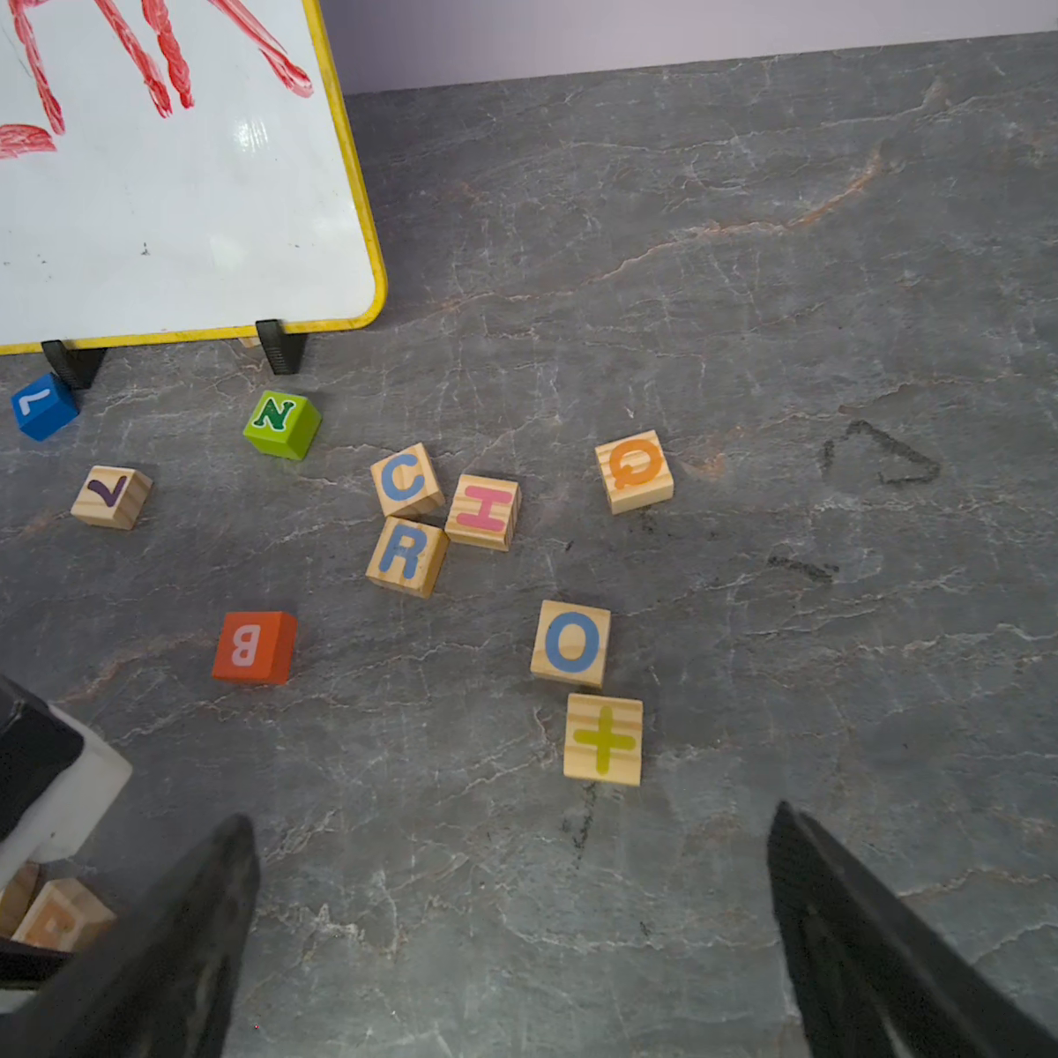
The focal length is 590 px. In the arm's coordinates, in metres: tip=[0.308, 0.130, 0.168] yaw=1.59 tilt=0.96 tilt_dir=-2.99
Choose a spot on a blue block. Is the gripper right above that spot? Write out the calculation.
Blue block: at (44, 406)
Spot straight below the gripper: (585, 856)
Offset right in the image ≈ -0.322 m
Offset up in the image ≈ 0.226 m
Image right, in the arm's axes = (cos(yaw), sin(yaw)) = (cos(1.59), sin(1.59)) = (-0.019, 1.000)
Image up, in the arm's axes = (-sin(yaw), cos(yaw)) = (-1.000, -0.019)
Move = offset right × image right + offset up × image up = -0.322 × (-0.019, 1.000) + 0.226 × (-1.000, -0.019) = (-0.220, -0.326) m
Goal = tip + move = (0.308, 0.130) + (-0.220, -0.326) = (0.088, -0.196) m
Length of the move = √((-0.220)² + (-0.326)²) = 0.393 m
Lined up (within 0.02 m)? 0.393 ≥ 0.02, so no
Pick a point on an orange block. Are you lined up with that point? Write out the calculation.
Orange block: at (256, 644)
Spot straight below the gripper: (585, 856)
Offset right in the image ≈ -0.147 m
Offset up in the image ≈ 0.079 m
Image right, in the arm's axes = (cos(yaw), sin(yaw)) = (cos(1.59), sin(1.59)) = (-0.019, 1.000)
Image up, in the arm's axes = (-sin(yaw), cos(yaw)) = (-1.000, -0.019)
Move = offset right × image right + offset up × image up = -0.147 × (-0.019, 1.000) + 0.079 × (-1.000, -0.019) = (-0.076, -0.149) m
Goal = tip + move = (0.308, 0.130) + (-0.076, -0.149) = (0.232, -0.019) m
Length of the move = √((-0.076)² + (-0.149)²) = 0.167 m
Lined up (within 0.02 m)? 0.167 ≥ 0.02, so no
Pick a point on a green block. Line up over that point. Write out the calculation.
Green block: at (286, 420)
Spot straight below the gripper: (585, 856)
Offset right in the image ≈ -0.150 m
Offset up in the image ≈ 0.193 m
Image right, in the arm's axes = (cos(yaw), sin(yaw)) = (cos(1.59), sin(1.59)) = (-0.019, 1.000)
Image up, in the arm's axes = (-sin(yaw), cos(yaw)) = (-1.000, -0.019)
Move = offset right × image right + offset up × image up = -0.150 × (-0.019, 1.000) + 0.193 × (-1.000, -0.019) = (-0.190, -0.154) m
Goal = tip + move = (0.308, 0.130) + (-0.190, -0.154) = (0.118, -0.024) m
Length of the move = √((-0.190)² + (-0.154)²) = 0.245 m
Lined up already (within 0.02 m)? 0.245 ≥ 0.02, so no
